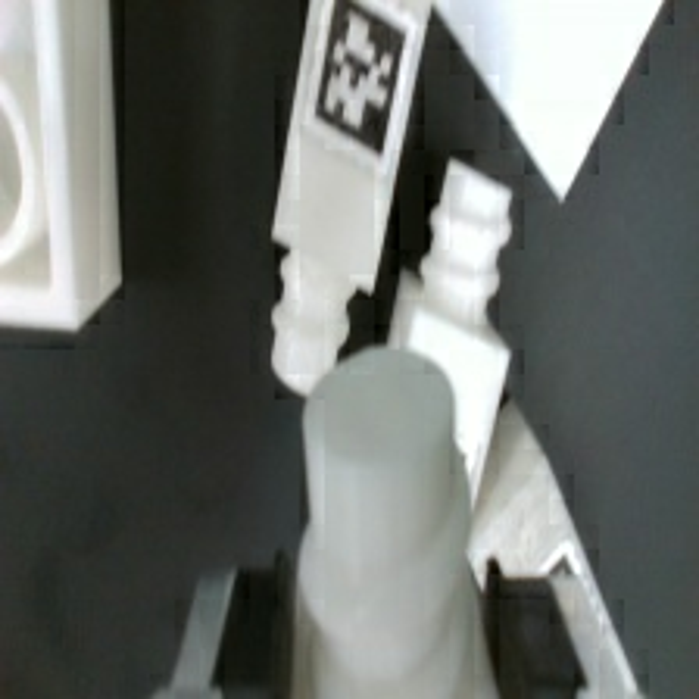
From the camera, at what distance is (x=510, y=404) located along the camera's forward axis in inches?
7.15

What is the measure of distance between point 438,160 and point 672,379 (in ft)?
0.329

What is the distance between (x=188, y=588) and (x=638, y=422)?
0.571 ft

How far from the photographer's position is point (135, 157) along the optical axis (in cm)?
16.4

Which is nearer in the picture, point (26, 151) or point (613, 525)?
point (26, 151)

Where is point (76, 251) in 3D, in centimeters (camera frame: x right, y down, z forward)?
(-8.1, -1.5, 14.4)

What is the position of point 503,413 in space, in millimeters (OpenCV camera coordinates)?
(54, 14, 180)

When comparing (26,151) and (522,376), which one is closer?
(26,151)

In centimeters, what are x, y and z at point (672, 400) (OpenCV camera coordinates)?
(11.9, 1.2, 18.5)

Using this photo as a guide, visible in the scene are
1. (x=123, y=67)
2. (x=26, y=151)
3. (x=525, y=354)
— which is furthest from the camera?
(x=525, y=354)

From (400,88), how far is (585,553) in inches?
5.13

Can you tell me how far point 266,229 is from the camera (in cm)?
16.9

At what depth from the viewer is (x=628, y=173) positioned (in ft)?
0.558

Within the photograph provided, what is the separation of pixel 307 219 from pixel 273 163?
0.034m

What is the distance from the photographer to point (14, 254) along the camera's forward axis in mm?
142

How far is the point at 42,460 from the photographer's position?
0.179 m

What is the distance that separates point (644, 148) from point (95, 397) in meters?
0.197

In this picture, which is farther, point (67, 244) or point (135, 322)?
point (135, 322)

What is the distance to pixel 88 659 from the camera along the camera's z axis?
193 millimetres

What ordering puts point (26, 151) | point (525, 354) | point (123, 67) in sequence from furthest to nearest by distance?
point (525, 354)
point (123, 67)
point (26, 151)

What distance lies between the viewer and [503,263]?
0.571 ft

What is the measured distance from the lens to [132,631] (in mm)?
192

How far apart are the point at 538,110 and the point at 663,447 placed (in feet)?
0.293
